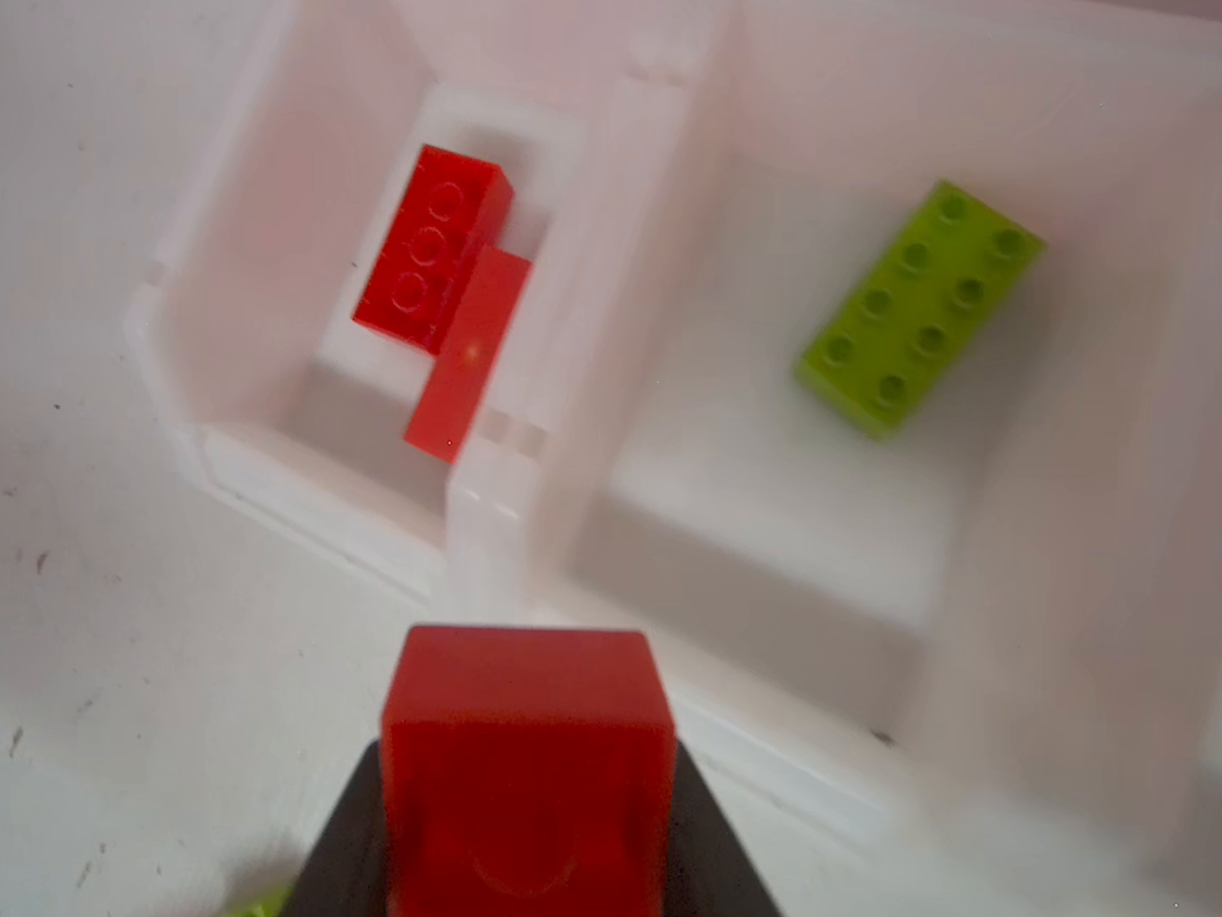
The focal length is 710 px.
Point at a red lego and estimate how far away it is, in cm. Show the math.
Position in the image: (530, 723)
Endpoints: (386, 817), (668, 817)
Size in the image = 668 - 386 = 282 px
True size ≈ 3.0 cm
Distance from the camera = focal length * true size / size in the image = 710 * 3.0 / 282 = 7.6 cm
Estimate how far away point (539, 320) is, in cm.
16.6
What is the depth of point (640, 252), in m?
0.163
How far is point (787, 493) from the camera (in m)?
0.213
